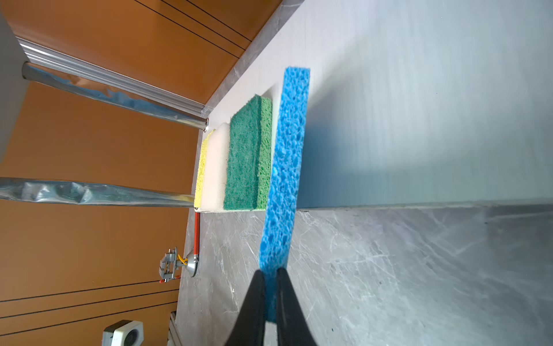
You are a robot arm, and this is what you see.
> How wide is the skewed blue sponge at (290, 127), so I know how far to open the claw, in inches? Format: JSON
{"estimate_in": 0.6}
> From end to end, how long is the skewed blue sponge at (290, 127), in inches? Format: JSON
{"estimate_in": 4.7}
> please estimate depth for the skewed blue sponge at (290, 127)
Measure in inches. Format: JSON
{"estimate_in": 4.3}
